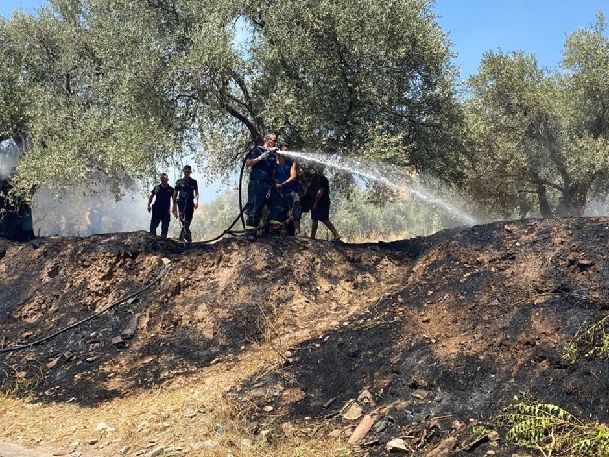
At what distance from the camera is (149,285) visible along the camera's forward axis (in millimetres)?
10435

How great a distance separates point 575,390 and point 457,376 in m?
1.06

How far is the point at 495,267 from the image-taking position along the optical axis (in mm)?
7748

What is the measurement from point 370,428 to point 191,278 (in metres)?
4.73

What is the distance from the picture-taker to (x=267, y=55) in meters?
11.9

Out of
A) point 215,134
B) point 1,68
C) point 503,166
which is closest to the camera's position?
point 215,134

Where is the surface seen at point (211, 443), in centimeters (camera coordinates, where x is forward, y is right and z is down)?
(647, -87, 200)

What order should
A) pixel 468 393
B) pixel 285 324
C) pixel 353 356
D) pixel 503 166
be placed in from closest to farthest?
pixel 468 393 < pixel 353 356 < pixel 285 324 < pixel 503 166

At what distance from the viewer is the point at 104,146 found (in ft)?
40.1

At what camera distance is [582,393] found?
5441mm

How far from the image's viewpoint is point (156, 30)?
1289cm

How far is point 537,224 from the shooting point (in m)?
8.16

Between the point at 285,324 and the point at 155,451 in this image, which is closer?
the point at 155,451

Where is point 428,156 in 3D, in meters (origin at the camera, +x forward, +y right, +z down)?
(13.41, 2.40, -1.40)

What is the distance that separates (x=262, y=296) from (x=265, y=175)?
2.20 m

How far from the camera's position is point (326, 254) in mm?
9826

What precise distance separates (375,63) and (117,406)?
762 cm

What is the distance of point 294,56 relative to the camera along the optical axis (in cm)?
1209

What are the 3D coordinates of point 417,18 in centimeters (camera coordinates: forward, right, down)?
(1273, 209, -386)

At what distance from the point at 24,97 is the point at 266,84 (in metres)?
5.90

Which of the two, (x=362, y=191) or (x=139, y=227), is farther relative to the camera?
(x=139, y=227)

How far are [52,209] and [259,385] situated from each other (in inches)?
981
